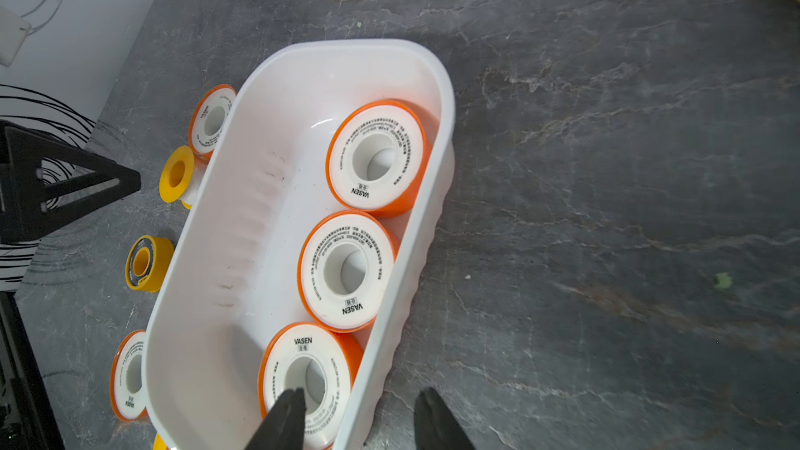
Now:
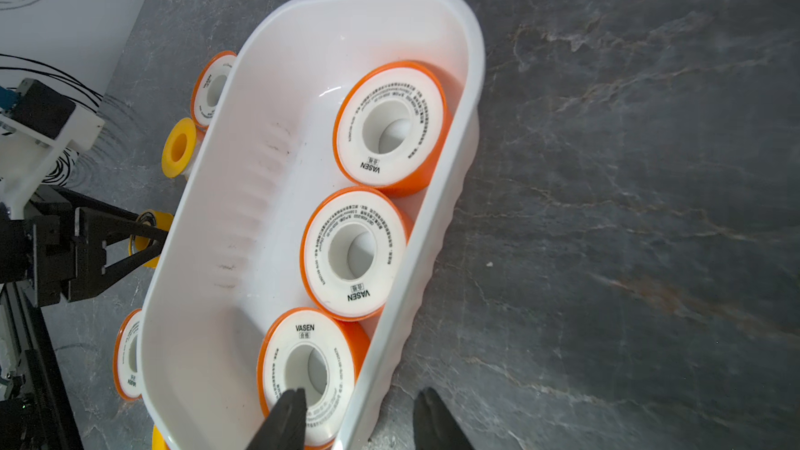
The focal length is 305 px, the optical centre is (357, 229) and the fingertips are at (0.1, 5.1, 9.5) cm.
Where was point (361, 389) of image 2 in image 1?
[357, 395]
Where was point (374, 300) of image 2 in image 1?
[367, 312]
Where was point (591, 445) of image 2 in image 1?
[559, 433]
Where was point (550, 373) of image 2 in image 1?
[522, 371]
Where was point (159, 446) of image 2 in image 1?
out of view
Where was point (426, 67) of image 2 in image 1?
[406, 105]
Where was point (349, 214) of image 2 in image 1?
[341, 235]
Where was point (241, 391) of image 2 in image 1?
[242, 405]
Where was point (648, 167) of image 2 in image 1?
[595, 191]
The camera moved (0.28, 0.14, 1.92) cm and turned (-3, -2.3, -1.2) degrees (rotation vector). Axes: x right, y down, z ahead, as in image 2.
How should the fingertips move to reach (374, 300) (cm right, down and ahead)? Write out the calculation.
Match in image 1: (367, 312)
Lens distortion: small
Corrected for the turn = (367, 312) rotated by (3, 2.3, 1.2) degrees = (378, 296)
Shift in x = 378 - 374 = 4 px, too small to triangulate
Estimated depth ≈ 16.1 cm
Right of the camera ≈ 0.9 cm
Down from the camera ≈ 3.5 cm
Offset = (right, down, depth) - fingertips = (0.9, 3.5, 16.1) - (0.1, 5.1, 9.5) = (0.8, -1.6, 6.6) cm
Is that point where the fingertips would close? no
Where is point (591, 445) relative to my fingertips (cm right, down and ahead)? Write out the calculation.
Match in image 1: (559, 433)
Lens distortion: small
Corrected for the turn = (559, 433) rotated by (3, 2.3, 1.2) degrees = (566, 420)
Shift in x = 566 - 591 = -25 px
Pixels from centre = 566 - 357 = 209 px
Depth = (focal length × move right - pixels from centre × move ahead) / shift = (305 × 0.28 - 209 × 1.92) / (-25) = (85.4 - 401.28) / (-25) = -315.88 / (-25) = 12.6 cm
Right of the camera ≈ 9.7 cm
Down from the camera ≈ 8.3 cm
Offset = (right, down, depth) - fingertips = (9.7, 8.3, 12.6) - (0.1, 5.1, 9.5) = (9.6, 3.2, 3.1) cm
Is that point where the fingertips would close? no
